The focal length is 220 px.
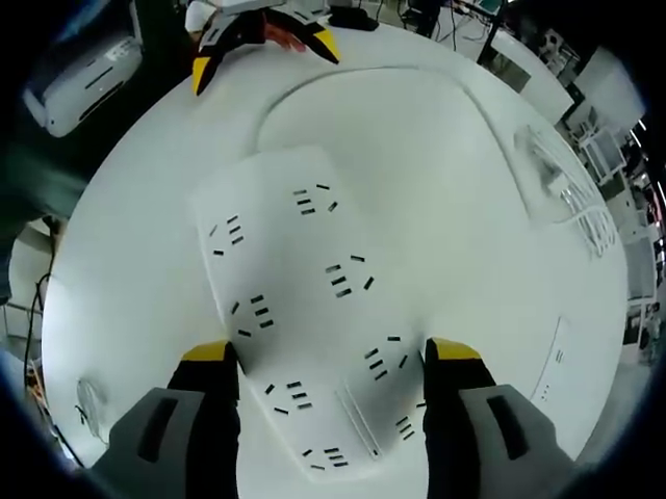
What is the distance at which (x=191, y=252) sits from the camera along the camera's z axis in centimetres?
13.4

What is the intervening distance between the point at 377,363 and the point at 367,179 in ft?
0.401

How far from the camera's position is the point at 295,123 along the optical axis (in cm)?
16.9

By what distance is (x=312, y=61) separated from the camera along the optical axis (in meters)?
0.207

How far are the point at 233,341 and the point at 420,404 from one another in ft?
0.349

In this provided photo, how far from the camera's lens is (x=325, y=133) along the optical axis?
0.166 m

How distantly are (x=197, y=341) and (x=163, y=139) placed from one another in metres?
0.211

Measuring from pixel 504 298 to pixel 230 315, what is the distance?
0.193 metres

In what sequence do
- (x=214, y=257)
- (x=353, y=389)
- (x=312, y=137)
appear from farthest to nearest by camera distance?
(x=312, y=137) > (x=214, y=257) > (x=353, y=389)

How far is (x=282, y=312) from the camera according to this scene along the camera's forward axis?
0.332 feet

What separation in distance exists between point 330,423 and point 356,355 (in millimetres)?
40

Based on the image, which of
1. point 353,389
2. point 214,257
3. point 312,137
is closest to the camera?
point 353,389

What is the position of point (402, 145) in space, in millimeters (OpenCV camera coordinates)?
(60, -90, 167)

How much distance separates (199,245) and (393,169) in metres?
0.155

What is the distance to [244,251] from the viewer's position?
4.39 inches

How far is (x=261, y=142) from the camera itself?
0.530 feet

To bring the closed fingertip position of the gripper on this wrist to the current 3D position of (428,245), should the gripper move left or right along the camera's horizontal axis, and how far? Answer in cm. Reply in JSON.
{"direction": "right", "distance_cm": 5.5}

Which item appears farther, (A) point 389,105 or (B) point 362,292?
(A) point 389,105

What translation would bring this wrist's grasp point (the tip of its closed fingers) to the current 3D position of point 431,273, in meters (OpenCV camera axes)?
(0.055, -0.039, 0.009)

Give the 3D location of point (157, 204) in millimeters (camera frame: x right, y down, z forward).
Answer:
(-150, -39, 143)

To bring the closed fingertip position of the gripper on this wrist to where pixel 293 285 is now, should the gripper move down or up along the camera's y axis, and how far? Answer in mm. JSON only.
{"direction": "up", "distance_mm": 38}

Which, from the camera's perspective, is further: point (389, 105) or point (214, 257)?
point (389, 105)

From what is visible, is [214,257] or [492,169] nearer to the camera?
[214,257]

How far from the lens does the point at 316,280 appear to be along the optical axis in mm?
107

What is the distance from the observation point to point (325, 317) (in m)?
0.102

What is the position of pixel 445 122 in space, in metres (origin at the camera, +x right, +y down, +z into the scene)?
(0.121, -0.136, 0.183)

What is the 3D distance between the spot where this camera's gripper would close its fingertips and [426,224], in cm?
9.4
